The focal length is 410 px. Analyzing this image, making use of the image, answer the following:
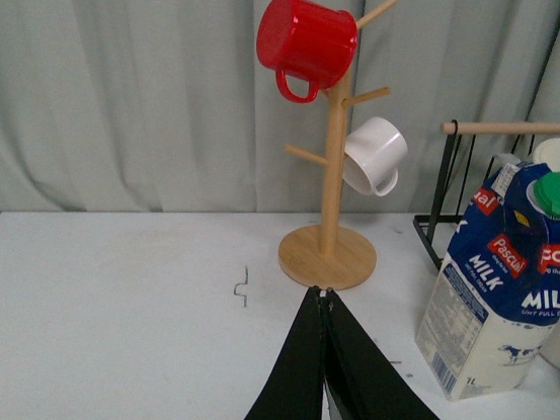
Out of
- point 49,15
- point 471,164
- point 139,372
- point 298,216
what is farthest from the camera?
point 298,216

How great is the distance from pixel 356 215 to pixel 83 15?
0.45m

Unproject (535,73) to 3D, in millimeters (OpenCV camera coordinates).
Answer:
(320, -172, 504)

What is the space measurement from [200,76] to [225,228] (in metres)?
0.22

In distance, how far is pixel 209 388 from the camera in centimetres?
37.0

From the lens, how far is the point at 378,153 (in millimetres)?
455

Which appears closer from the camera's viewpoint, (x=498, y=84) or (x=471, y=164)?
(x=498, y=84)

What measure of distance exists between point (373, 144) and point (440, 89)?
0.14m

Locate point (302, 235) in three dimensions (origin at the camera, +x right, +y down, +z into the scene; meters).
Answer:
(0.030, 0.034, 0.554)

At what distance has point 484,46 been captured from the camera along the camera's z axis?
1.591ft

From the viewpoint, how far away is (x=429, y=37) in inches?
18.14

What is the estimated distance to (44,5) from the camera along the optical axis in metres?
0.43

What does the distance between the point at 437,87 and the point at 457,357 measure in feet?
1.07

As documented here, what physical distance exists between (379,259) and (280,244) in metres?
0.13

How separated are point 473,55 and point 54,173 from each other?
1.919ft

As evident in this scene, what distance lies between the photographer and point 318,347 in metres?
0.08

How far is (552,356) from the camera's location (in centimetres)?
39.0

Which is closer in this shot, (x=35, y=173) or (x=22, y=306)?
(x=22, y=306)

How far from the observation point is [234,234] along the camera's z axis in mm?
581

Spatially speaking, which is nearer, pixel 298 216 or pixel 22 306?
pixel 22 306

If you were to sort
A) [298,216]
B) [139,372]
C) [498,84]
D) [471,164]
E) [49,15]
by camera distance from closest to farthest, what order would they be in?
[139,372] → [49,15] → [498,84] → [471,164] → [298,216]

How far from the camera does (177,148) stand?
0.54 m

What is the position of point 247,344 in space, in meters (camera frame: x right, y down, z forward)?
(-0.033, 0.138, 0.414)
